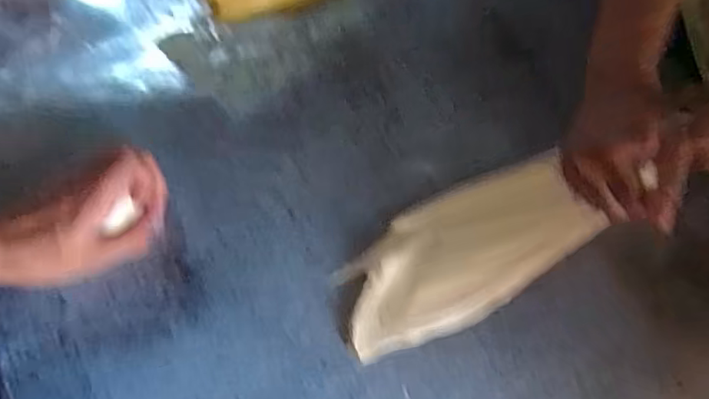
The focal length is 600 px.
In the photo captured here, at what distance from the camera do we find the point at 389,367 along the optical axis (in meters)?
0.453

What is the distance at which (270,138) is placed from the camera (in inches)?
20.42

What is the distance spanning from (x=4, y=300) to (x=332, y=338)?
243mm

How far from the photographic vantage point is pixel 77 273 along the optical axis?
44.4cm

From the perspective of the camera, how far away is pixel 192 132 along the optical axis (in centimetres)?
52.1

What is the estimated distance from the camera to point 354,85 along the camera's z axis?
21.13 inches

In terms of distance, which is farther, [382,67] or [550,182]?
[382,67]

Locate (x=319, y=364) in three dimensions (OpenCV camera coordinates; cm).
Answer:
(-2.5, 12.1, 45.2)

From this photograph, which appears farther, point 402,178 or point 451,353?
point 402,178

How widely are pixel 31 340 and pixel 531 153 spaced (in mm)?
412

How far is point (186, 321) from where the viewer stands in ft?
1.515

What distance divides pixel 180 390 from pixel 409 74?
32.2 cm

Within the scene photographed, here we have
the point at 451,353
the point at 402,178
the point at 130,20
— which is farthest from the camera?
the point at 130,20

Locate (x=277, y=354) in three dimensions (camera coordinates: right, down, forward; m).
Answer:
(-0.056, 0.114, 0.454)

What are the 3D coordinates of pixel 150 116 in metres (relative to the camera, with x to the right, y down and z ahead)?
(-0.178, -0.073, 0.527)

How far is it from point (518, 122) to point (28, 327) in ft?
1.368

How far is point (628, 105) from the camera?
0.487 meters

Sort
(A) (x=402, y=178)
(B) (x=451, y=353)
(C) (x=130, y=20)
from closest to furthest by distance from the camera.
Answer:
1. (B) (x=451, y=353)
2. (A) (x=402, y=178)
3. (C) (x=130, y=20)

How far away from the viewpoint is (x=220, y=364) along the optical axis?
45.1cm

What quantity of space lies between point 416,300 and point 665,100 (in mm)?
262

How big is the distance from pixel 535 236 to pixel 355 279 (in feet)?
0.484

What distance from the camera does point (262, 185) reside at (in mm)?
503

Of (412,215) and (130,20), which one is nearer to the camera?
(412,215)
